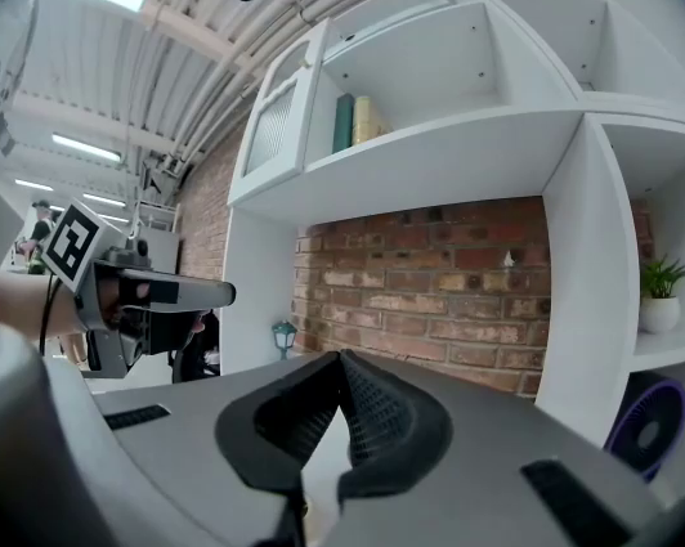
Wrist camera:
Question: The surface at (207, 197) — depth, in millimeters?
Answer: approx. 1650 millimeters

Question: What's the camera's distance to the surface at (376, 377), in millimeters?
Answer: approx. 80 millimeters

Question: From where this photo was taken, how far away is the surface at (393, 285), in millimeters?
Answer: approx. 552 millimeters

Question: Check which of the surface at (460, 335) and the surface at (299, 220) is farther from the camera.
Answer: the surface at (299, 220)

Question: Tell me how far into the scene the surface at (220, 192) sits, measured from the camera. (Unit: millimeters)
Answer: approx. 1418 millimeters

Question: What's the depth of the surface at (287, 201) in this frame, in millimeters?
Answer: approx. 454 millimeters

Question: How far are the surface at (287, 201) and the surface at (376, 377) from each other, in millimeters?
Answer: approx. 462 millimeters

